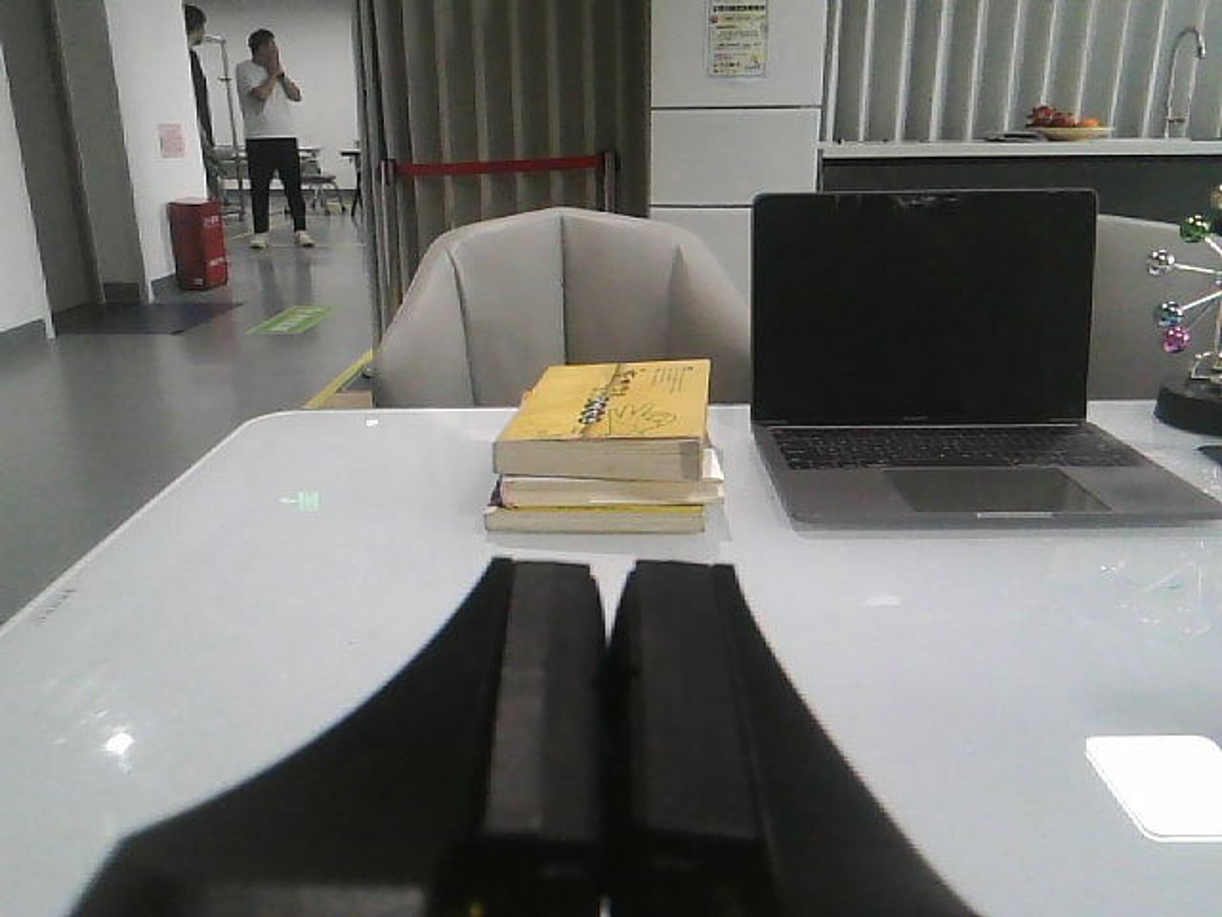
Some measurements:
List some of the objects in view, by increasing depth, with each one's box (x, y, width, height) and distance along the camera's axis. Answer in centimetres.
1. yellow book: [483, 487, 222, 46]; 64.7 cm
2. yellow book: [495, 359, 215, 122]; 67.3 cm
3. colorful ball ornament: [1153, 300, 31, 29]; 82.7 cm
4. gray laptop: [752, 189, 470, 336]; 83.7 cm
5. colorful ball ornament: [1146, 248, 30, 29]; 83.8 cm
6. colorful ball ornament: [1163, 325, 28, 28]; 85.2 cm
7. beige armchair: [1088, 214, 132, 185]; 108.4 cm
8. beige armchair: [374, 208, 376, 199]; 117.2 cm

